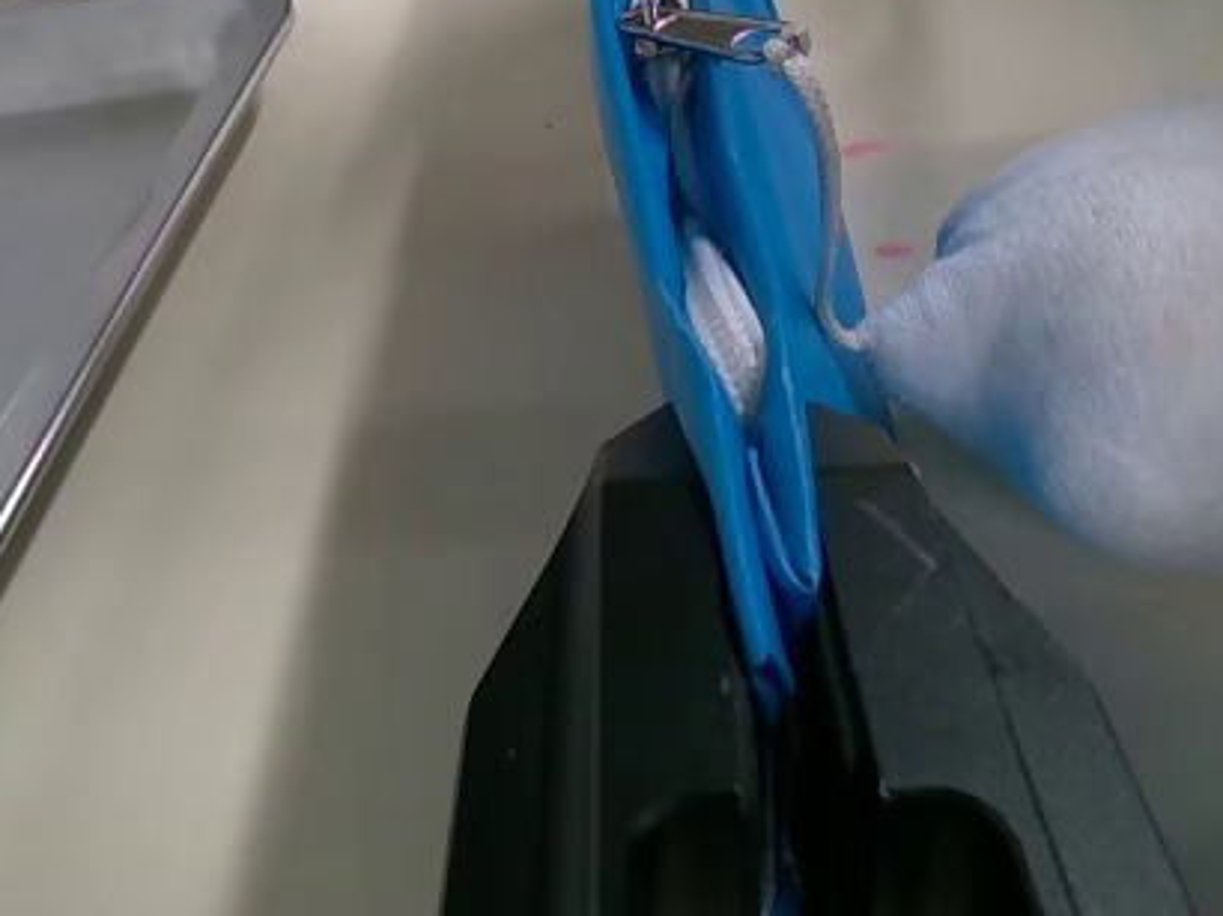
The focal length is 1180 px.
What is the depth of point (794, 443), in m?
0.07
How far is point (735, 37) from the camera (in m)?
0.10
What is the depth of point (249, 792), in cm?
15.6
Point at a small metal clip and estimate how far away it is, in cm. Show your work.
Location: (657, 22)
Edge pixels: (621, 21), (806, 34)
Apparent span = √((806 - 621)² + (34 - 21)²) = 185 px
Physical span ≈ 1.6 cm
Depth = focal length × physical span / apparent span = 1180 × 1.6 / 185 = 10.2 cm
